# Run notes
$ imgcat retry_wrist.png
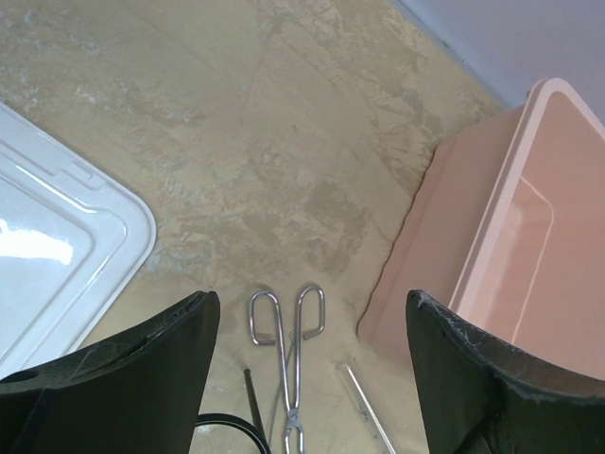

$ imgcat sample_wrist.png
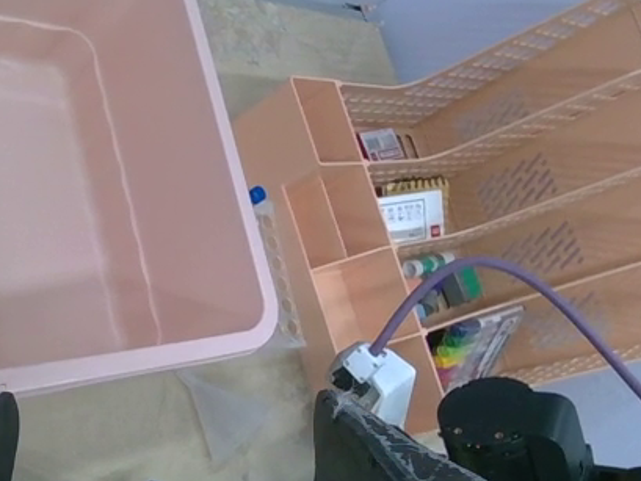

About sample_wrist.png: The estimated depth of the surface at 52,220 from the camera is 47.1 centimetres.
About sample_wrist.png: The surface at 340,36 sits 85.6 centimetres from the camera.
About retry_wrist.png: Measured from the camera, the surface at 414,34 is 44.7 centimetres away.
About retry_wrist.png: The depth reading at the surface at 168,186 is 33.5 centimetres.
